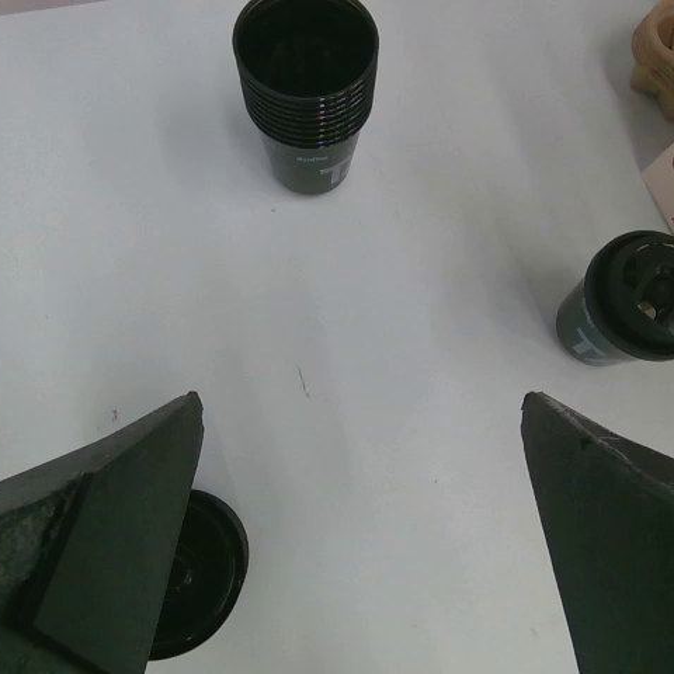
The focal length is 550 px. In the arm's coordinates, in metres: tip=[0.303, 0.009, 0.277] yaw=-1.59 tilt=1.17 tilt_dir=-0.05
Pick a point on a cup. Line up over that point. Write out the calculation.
Cup: pixel (306, 52)
Spot straight below the gripper: (342, 468)
Offset right in the picture: about -0.027 m
Offset up in the picture: about 0.270 m
Picture right, in the arm's axes = (cos(yaw), sin(yaw)) = (cos(-1.59), sin(-1.59)) = (-0.019, -1.000)
Picture up, in the arm's axes = (-sin(yaw), cos(yaw)) = (1.000, -0.019)
Move = offset right * picture right + offset up * picture up = -0.027 * (-0.019, -1.000) + 0.270 * (1.000, -0.019) = (0.271, 0.022) m
Goal = tip + move = (0.303, 0.009) + (0.271, 0.022) = (0.574, 0.031) m
Distance to move = sqrt(0.271^2 + 0.022^2) = 0.272 m
Lined up before moving (within 0.02 m)? 0.272 >= 0.02, so no
